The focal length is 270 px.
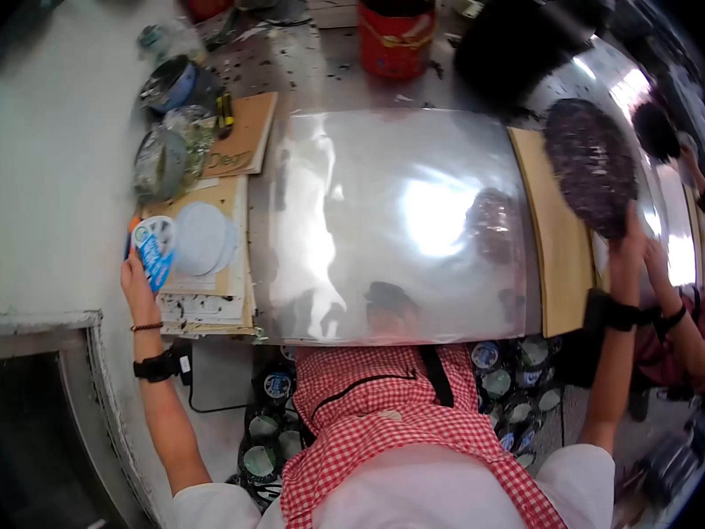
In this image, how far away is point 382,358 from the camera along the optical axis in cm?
50.7

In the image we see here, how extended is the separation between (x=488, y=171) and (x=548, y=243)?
184mm

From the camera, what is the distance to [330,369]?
49.9 centimetres

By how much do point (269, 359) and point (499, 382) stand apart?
1030mm

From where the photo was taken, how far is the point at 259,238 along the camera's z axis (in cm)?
49.0

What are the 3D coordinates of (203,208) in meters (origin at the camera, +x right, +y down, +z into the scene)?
(-0.304, -0.117, 0.489)

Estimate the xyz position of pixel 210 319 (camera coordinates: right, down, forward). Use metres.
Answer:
(-0.281, 0.108, 0.475)

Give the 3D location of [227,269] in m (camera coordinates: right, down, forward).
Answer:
(-0.236, 0.008, 0.476)

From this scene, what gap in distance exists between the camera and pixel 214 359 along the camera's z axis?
774mm

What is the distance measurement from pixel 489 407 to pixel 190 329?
1124 millimetres

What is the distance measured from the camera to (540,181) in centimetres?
42.3

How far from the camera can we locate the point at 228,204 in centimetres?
48.4

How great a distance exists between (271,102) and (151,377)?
567 mm

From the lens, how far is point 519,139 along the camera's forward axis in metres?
0.441

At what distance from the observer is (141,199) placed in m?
0.477

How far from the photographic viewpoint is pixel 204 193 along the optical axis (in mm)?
497
